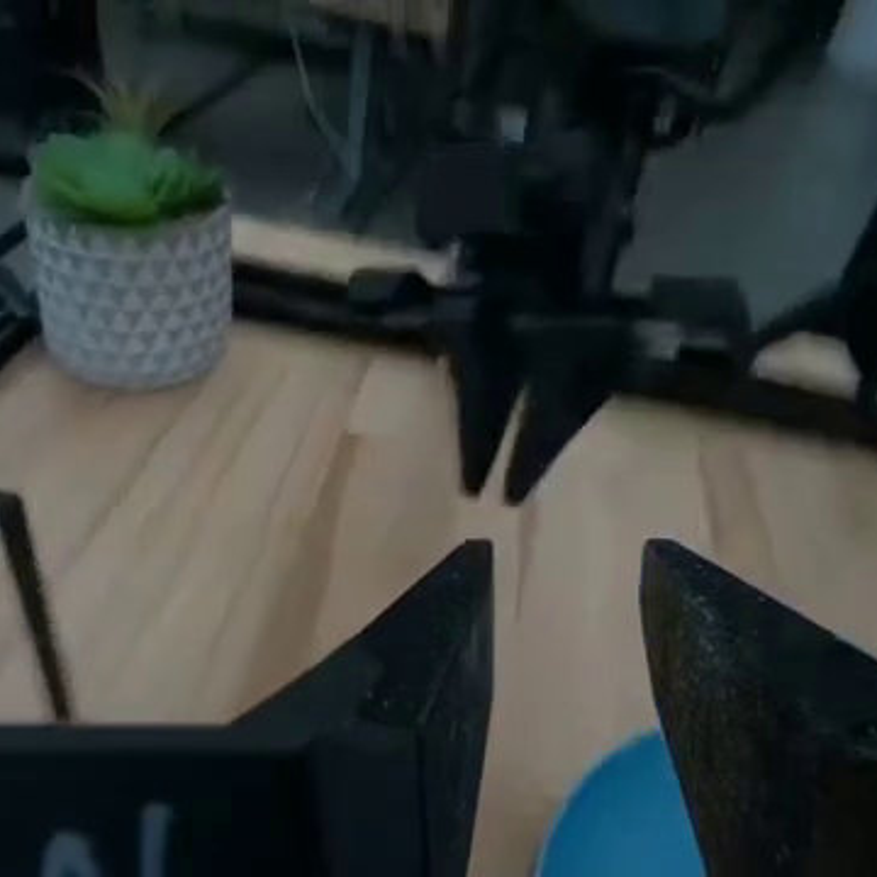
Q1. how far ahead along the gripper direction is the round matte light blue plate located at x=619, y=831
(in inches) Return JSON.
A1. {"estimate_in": 5.8}

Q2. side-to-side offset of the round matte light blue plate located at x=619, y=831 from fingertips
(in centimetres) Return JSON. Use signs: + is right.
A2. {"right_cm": 3.4}

